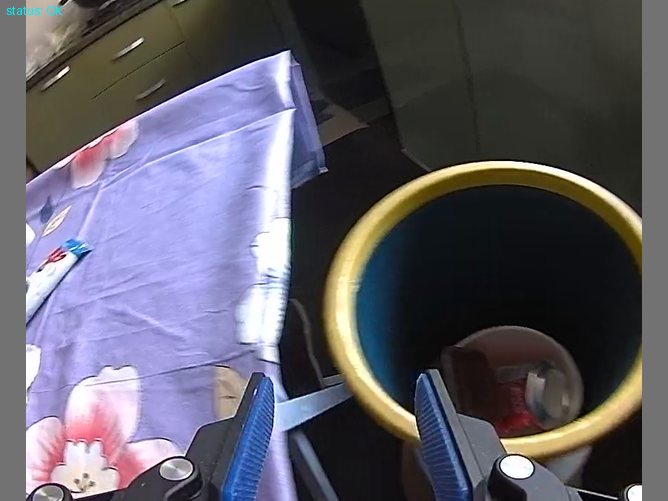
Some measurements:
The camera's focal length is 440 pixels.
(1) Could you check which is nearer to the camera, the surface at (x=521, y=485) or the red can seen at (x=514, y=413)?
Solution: The surface at (x=521, y=485)
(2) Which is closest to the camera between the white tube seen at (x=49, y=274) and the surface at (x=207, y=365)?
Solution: The surface at (x=207, y=365)
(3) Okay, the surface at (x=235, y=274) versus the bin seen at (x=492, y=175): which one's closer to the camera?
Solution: The surface at (x=235, y=274)
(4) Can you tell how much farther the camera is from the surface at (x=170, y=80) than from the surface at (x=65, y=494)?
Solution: 1660 mm
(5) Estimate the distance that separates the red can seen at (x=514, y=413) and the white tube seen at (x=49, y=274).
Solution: 439 mm
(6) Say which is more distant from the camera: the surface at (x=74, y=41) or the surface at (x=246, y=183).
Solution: The surface at (x=74, y=41)
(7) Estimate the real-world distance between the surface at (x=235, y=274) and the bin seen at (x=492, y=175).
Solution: 215 mm
